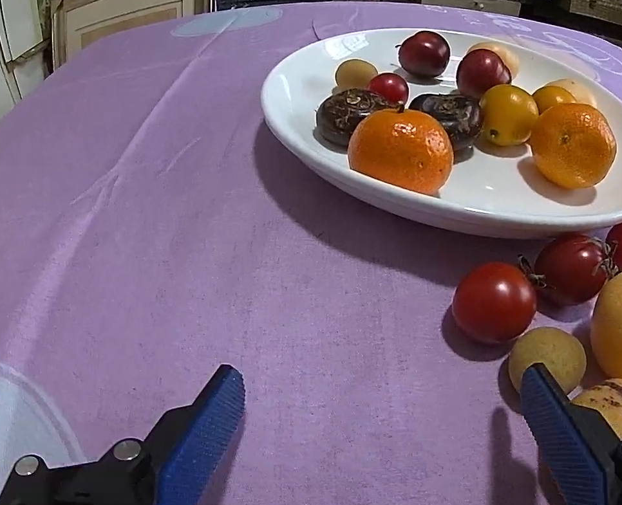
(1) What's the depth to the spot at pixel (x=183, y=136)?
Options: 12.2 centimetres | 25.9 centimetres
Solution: 25.9 centimetres
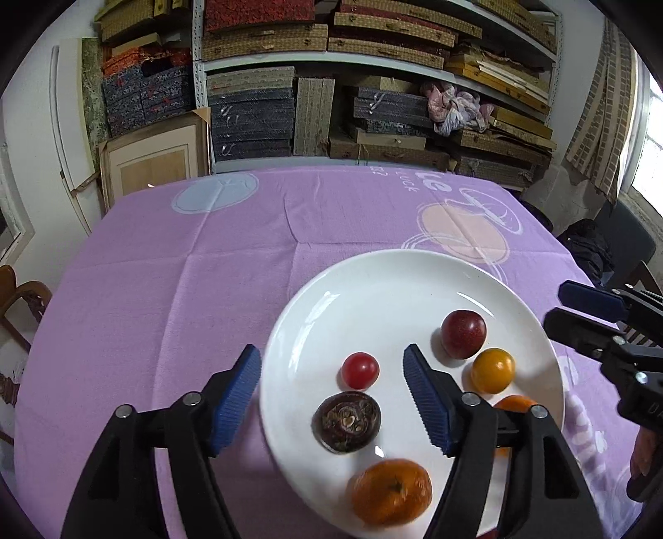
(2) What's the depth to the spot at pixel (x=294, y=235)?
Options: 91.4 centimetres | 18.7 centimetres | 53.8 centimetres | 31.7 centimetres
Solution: 31.7 centimetres
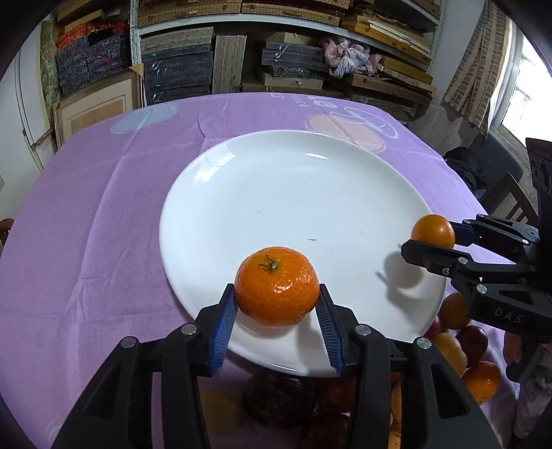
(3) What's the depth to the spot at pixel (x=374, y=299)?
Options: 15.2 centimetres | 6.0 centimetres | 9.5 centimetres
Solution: 15.2 centimetres
